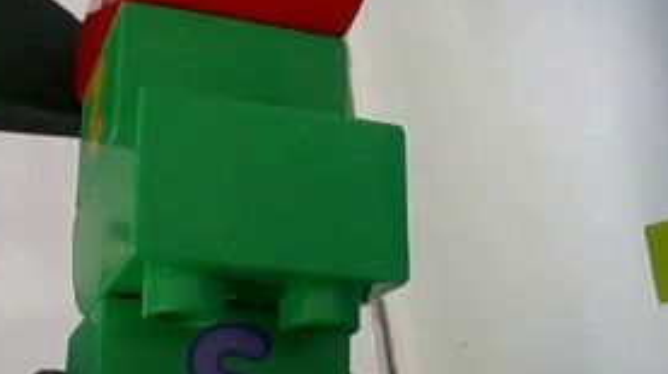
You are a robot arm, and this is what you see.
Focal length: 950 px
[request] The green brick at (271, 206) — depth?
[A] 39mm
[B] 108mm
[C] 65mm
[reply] [B] 108mm
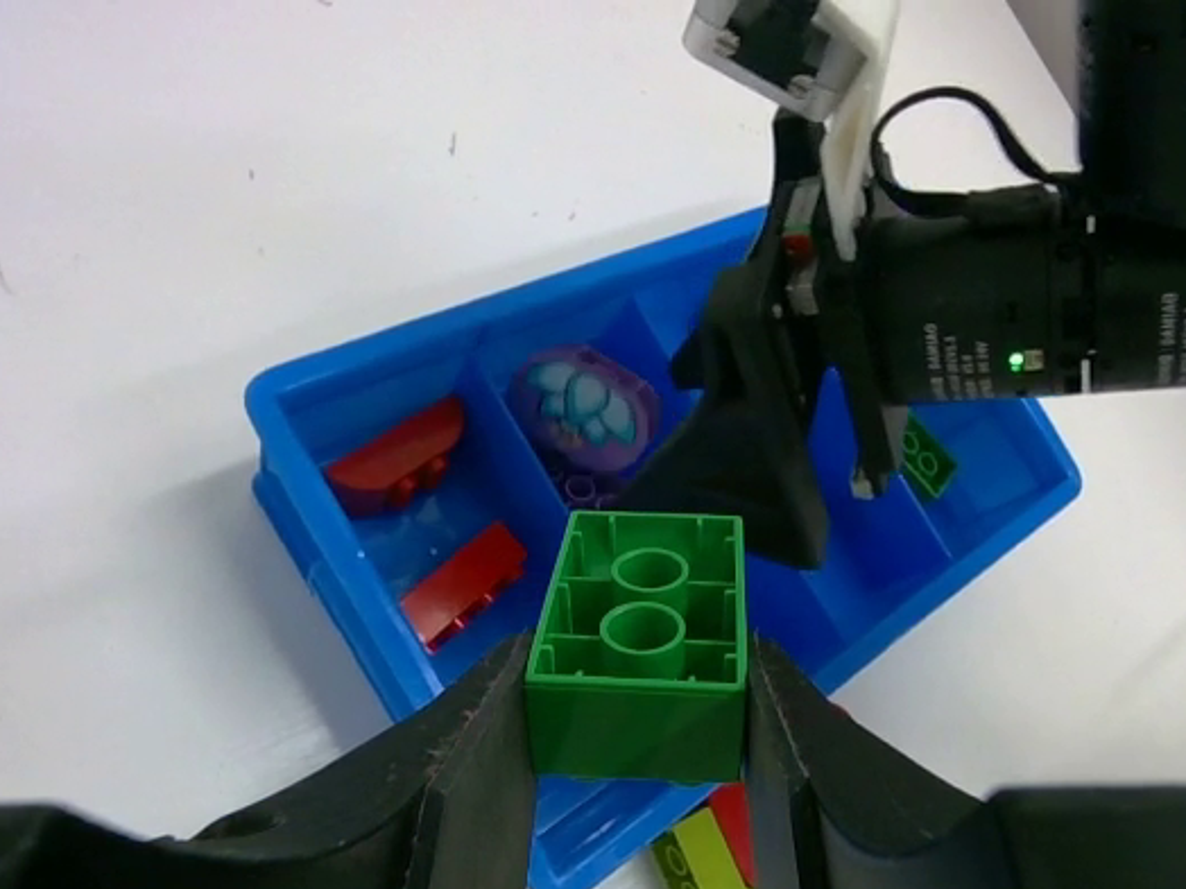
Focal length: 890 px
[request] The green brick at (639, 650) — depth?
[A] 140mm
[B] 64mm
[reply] [A] 140mm
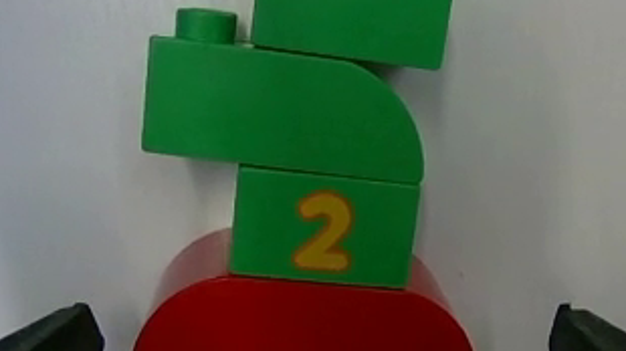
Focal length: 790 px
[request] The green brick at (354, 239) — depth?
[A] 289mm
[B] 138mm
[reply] [B] 138mm
